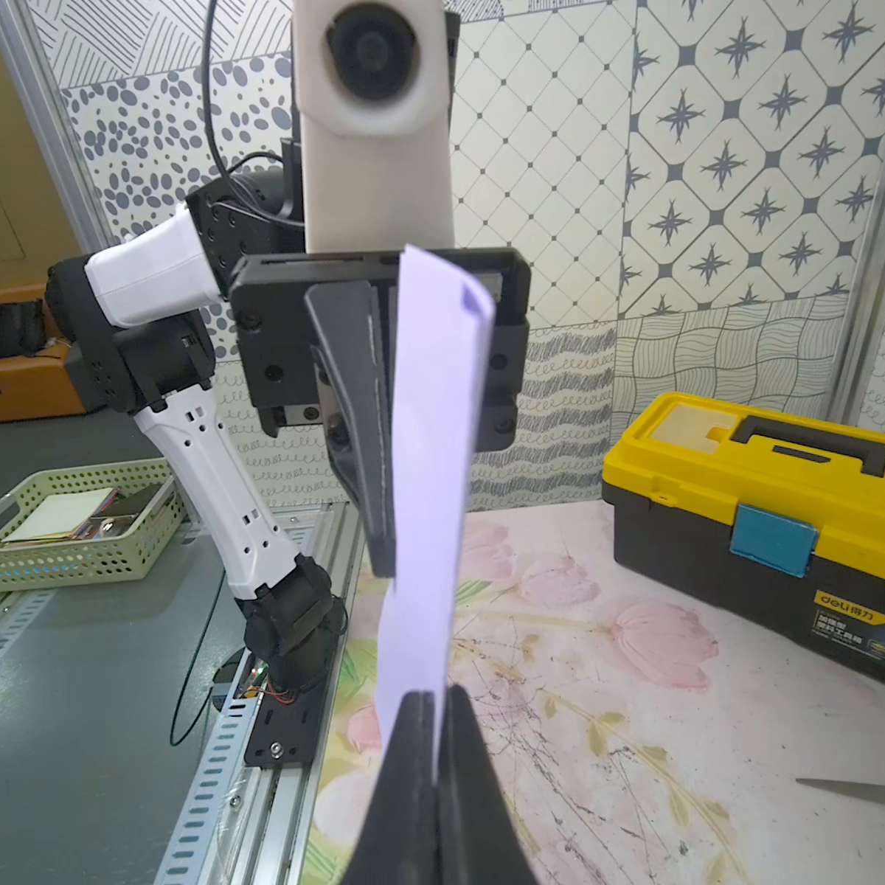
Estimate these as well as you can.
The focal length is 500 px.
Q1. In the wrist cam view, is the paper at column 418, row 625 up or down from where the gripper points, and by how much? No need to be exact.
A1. Up by 17 mm.

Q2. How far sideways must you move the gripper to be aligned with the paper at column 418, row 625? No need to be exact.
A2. Left by 3 mm.

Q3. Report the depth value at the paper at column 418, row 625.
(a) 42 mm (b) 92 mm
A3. (b) 92 mm

